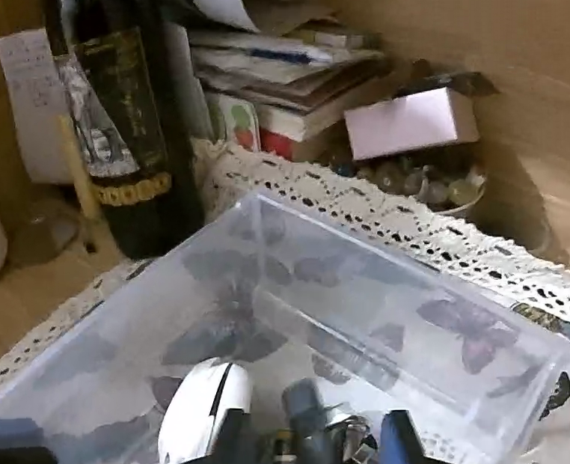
- Of the two, the spot at pixel (349, 329) and the spot at pixel (384, 48), which is closest to the camera? Reply in plain English.
- Measured from the camera, the closer of the spot at pixel (349, 329) and the spot at pixel (384, 48) is the spot at pixel (349, 329).
- i need the depth for the spot at pixel (69, 324)
Reply in plain English.
- Measured from the camera, the spot at pixel (69, 324) is 272 millimeters away.
- Estimate depth: the spot at pixel (296, 147). Reply in plain English.
- The range from the camera to the spot at pixel (296, 147) is 296 millimeters.
